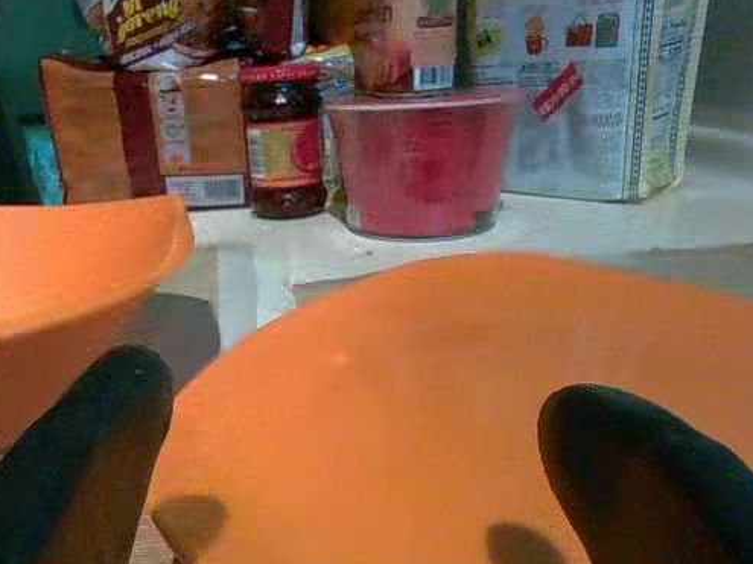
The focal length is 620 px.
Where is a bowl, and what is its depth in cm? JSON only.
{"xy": [422, 158], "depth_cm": 37.1}
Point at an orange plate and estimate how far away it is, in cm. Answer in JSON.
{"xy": [352, 485], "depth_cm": 16.5}
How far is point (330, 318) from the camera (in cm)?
25.5
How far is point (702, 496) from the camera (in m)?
0.069
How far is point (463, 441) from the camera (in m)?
0.185
